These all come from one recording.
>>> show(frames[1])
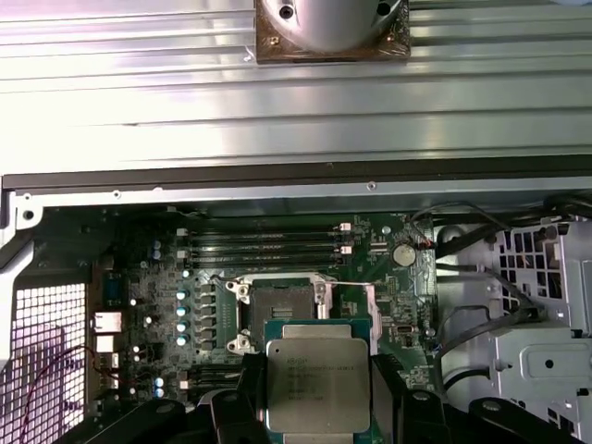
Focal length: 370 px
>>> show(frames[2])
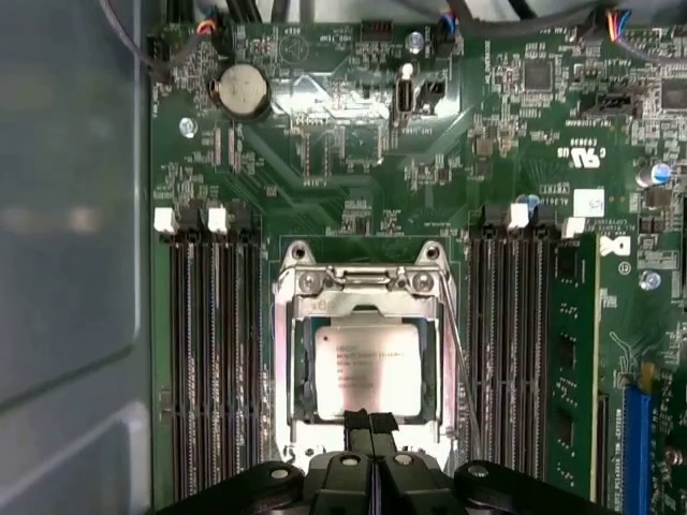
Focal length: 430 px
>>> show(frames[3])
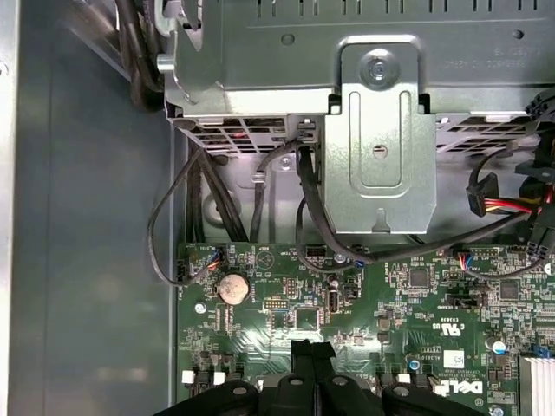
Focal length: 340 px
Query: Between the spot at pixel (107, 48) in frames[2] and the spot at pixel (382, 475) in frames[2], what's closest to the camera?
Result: spot at pixel (382, 475) in frames[2]
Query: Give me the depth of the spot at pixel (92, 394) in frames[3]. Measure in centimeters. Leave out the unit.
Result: 14.1
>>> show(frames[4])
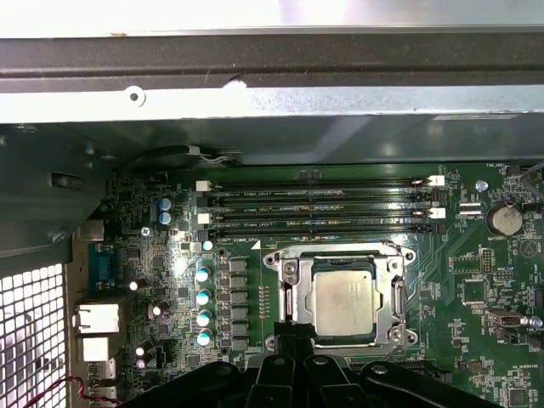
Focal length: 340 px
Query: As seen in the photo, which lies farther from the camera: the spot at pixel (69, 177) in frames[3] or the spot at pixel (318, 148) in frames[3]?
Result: spot at pixel (318, 148) in frames[3]
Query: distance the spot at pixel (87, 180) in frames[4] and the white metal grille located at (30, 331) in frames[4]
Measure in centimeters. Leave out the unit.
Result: 7.7
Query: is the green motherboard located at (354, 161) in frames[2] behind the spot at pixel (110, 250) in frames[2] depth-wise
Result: Yes
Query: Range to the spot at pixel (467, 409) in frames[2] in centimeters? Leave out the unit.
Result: 17.9
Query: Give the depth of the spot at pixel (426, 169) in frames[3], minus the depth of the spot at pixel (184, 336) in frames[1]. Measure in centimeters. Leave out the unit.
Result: -18.6
